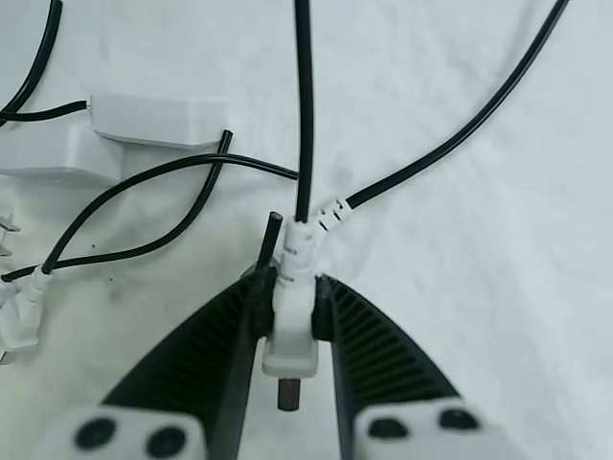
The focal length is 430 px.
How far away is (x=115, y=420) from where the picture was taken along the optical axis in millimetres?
75

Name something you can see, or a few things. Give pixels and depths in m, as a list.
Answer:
- white corded plug (289, 331): 0.129 m

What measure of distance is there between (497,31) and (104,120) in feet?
0.531

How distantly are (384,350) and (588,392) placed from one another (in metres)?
0.106

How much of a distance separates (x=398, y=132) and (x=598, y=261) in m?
0.088

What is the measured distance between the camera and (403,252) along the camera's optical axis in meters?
0.175

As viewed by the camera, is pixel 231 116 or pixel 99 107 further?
pixel 231 116

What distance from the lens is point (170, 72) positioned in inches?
8.10

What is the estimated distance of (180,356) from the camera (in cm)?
9.6

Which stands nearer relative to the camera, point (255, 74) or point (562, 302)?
point (562, 302)

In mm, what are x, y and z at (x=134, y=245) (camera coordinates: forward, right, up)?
(201, -77, -10)

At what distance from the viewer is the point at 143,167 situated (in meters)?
0.204

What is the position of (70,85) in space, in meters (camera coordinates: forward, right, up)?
(0.217, -0.114, 0.069)

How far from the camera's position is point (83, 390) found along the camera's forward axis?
200 millimetres

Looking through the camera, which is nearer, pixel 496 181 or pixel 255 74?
pixel 496 181

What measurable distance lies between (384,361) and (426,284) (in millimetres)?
82

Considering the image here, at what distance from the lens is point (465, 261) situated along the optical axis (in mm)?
170

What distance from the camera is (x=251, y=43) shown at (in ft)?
0.650
